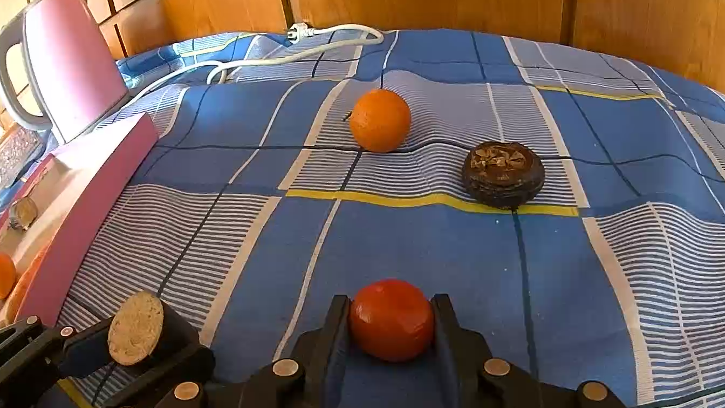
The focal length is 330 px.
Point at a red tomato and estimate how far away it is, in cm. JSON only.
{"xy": [389, 315], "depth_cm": 10.3}
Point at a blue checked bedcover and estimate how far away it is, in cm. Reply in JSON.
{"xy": [662, 269], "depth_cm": 11.8}
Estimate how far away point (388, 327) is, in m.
0.102
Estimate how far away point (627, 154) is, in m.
0.185
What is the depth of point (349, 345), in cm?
10.7
